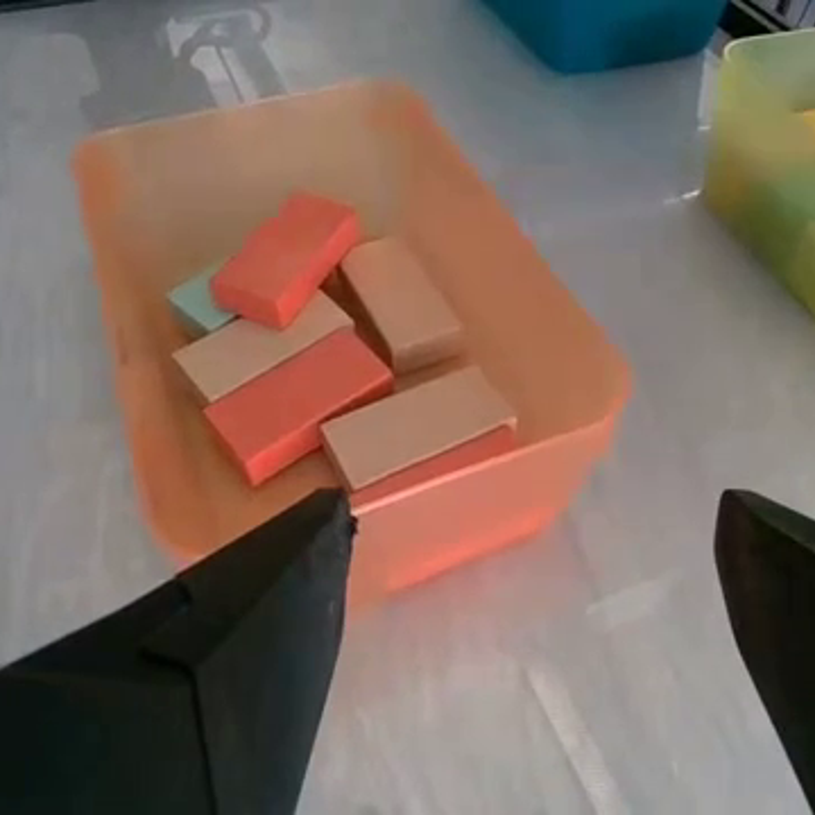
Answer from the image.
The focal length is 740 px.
Suppose a half-photo thumbnail must exclude the part of the orange tray @ <191, 177>. Which half, right or left, should it show?
Right
Does the left side of the frame lie nearer to the orange tray @ <191, 177> than the right side does?
Yes
